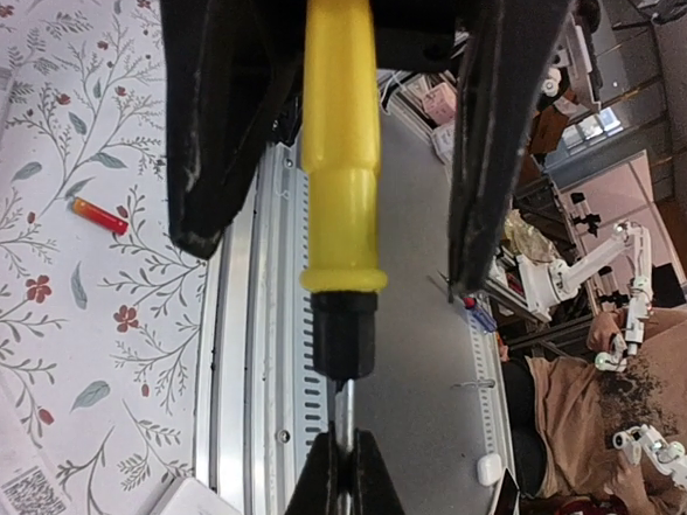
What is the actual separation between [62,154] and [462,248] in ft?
0.940

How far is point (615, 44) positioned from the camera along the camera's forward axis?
3.226 m

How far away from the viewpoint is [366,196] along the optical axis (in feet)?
0.258

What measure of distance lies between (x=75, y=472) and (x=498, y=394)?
0.629 meters

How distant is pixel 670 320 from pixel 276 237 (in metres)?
0.949

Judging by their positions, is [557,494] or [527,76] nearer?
[527,76]

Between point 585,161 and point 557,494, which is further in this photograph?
point 585,161

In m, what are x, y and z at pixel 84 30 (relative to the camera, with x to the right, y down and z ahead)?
(-0.237, -0.205, 0.271)

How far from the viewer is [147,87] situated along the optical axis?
0.313 metres

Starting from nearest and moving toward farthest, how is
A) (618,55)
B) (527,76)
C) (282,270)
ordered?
(527,76)
(282,270)
(618,55)

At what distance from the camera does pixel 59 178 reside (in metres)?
0.227

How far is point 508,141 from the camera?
0.064 meters

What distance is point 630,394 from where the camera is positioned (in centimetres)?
71.2

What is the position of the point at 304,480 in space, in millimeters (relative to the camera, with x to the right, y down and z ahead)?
(-8, 45, 72)

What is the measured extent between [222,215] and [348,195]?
0.087ft

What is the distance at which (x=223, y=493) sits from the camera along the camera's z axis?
0.239 meters

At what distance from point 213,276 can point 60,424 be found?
0.163 metres

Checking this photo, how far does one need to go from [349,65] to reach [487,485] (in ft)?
1.871

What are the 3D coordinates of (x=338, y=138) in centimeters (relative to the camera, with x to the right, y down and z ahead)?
(-0.1, -2.4, 7.7)

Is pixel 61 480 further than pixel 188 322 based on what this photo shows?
No

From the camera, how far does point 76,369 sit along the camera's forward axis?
0.200 m

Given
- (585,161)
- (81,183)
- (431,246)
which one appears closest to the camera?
(81,183)

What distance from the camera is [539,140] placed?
3880 millimetres
